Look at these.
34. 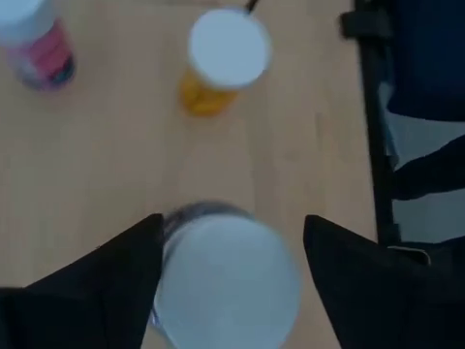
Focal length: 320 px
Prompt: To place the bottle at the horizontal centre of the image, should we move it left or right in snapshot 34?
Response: right

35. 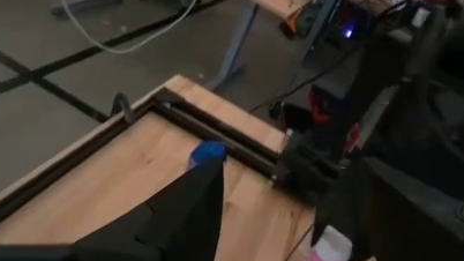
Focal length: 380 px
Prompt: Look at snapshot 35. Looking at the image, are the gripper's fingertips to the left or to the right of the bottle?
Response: left

